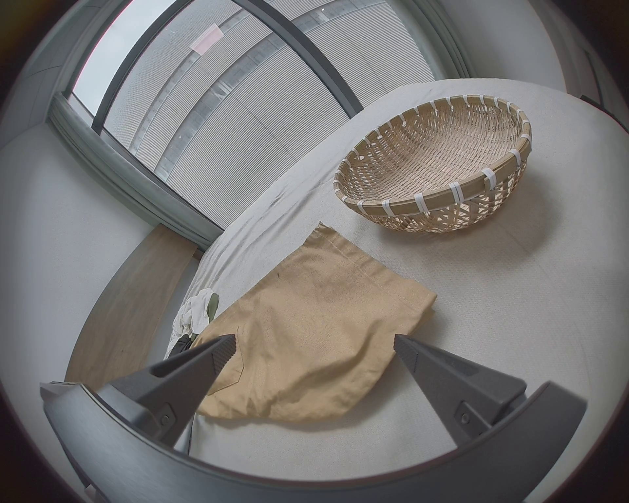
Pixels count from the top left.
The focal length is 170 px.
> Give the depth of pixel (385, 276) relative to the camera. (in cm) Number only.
16.7
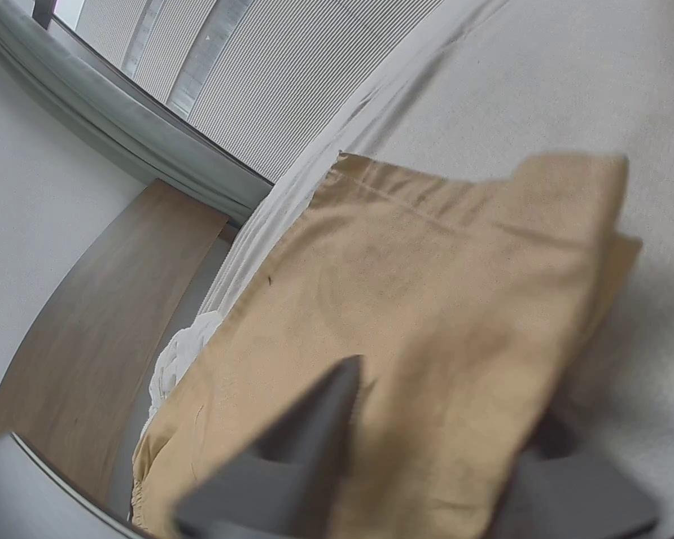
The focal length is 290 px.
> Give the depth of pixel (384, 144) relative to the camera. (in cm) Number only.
24.4
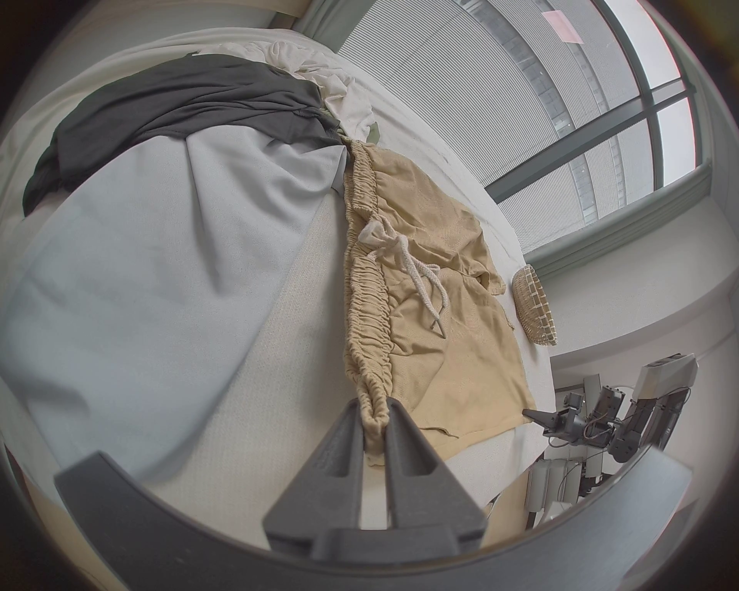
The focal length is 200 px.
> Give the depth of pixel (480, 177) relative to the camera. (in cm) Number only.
115.5
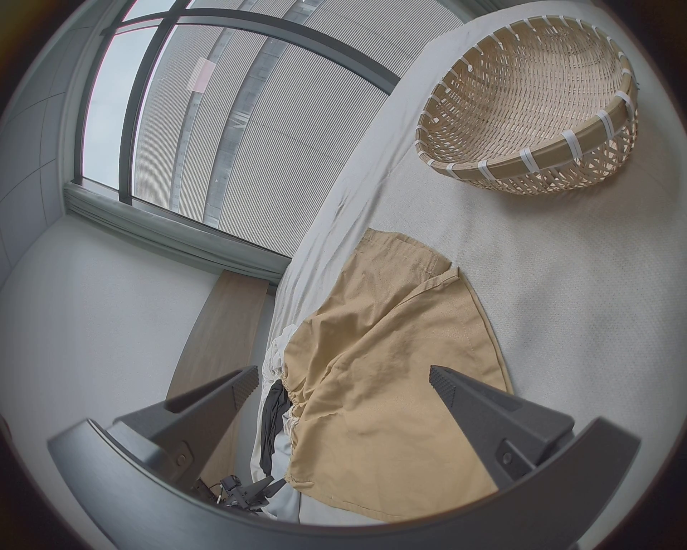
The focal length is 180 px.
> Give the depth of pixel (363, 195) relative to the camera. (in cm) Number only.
49.6
